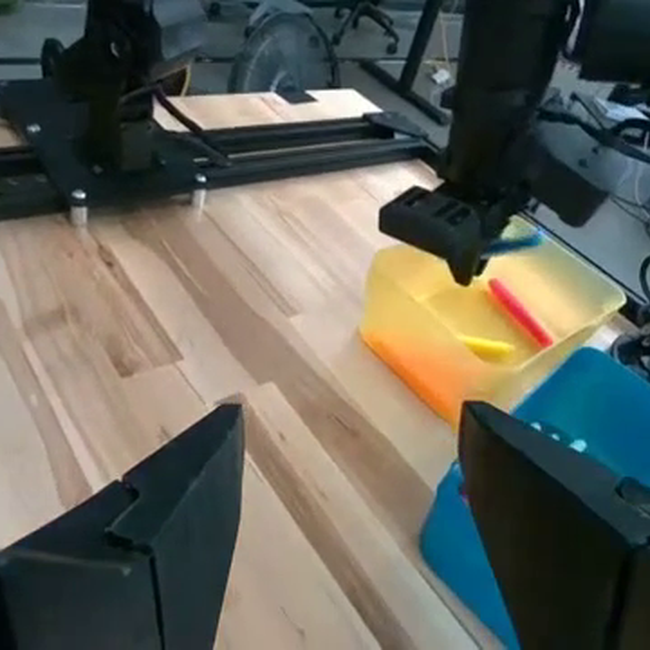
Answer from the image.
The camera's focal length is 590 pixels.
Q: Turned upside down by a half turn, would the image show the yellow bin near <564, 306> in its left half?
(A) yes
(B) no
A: (A)
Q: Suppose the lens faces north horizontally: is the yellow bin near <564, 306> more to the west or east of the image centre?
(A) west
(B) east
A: (B)
